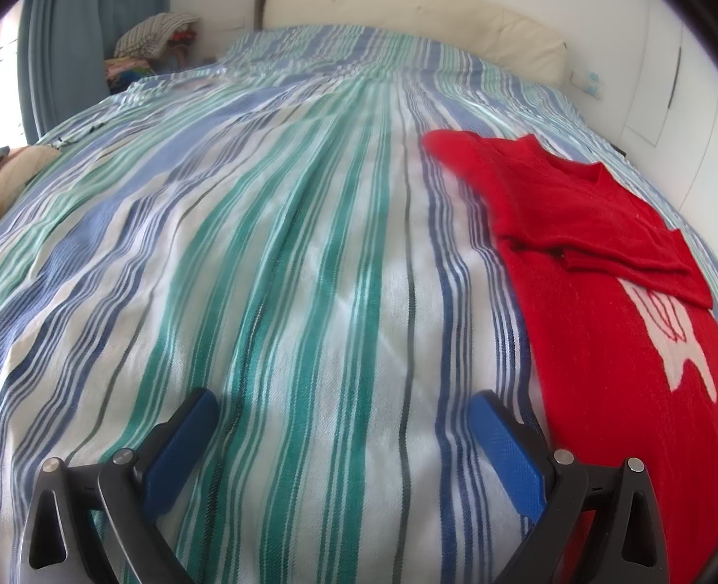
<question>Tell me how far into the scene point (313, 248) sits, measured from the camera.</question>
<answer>around 13.5 centimeters</answer>
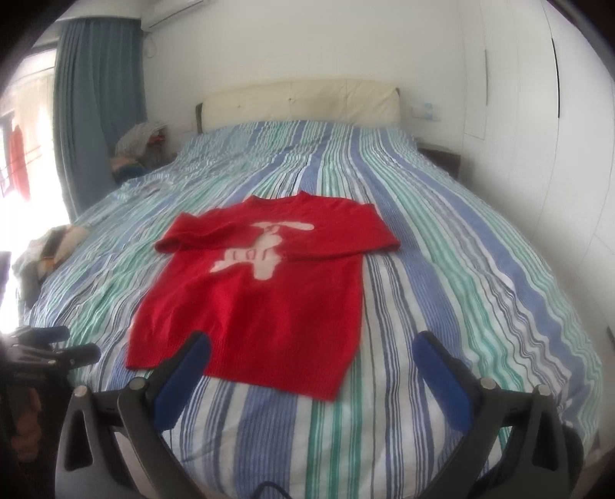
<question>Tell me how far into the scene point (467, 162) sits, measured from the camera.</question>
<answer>around 152.9 centimeters</answer>
